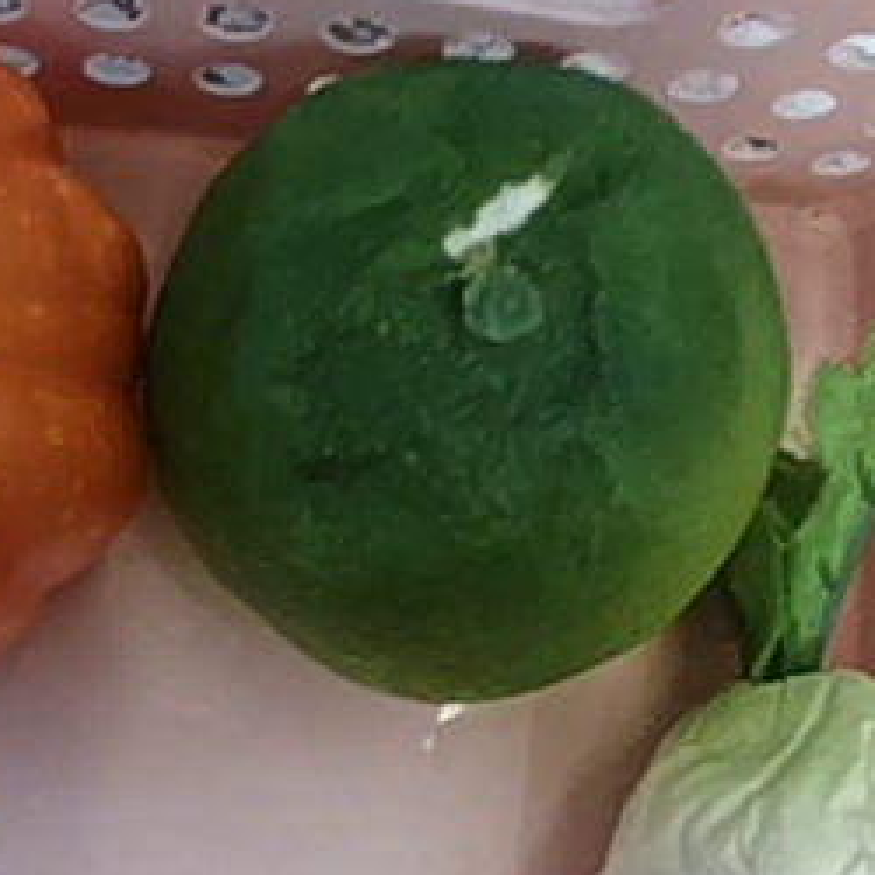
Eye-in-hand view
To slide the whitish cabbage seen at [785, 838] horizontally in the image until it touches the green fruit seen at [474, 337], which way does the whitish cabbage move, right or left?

left

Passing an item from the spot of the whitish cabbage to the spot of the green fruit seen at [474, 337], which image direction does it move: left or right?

left

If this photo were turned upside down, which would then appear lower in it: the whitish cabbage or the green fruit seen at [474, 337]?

the green fruit

